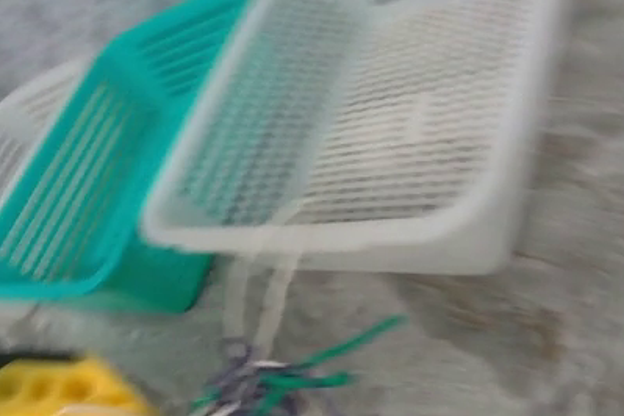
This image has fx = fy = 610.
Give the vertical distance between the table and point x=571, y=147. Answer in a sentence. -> Relative to the table, the height of point x=571, y=147 is 0.0 inches.
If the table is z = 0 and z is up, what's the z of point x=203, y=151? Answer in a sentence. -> Point x=203, y=151 is 3.4 inches above the table.
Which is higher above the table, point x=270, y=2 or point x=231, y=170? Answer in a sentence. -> Of point x=270, y=2 and point x=231, y=170, point x=270, y=2 is higher.
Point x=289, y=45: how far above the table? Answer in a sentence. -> Relative to the table, the height of point x=289, y=45 is 2.3 inches.
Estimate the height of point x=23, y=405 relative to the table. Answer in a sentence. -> Point x=23, y=405 is 7.9 inches above the table.
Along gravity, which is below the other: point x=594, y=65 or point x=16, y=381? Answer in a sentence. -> Of point x=594, y=65 and point x=16, y=381, point x=594, y=65 is lower.
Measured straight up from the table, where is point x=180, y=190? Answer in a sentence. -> Point x=180, y=190 is 3.6 inches above the table.
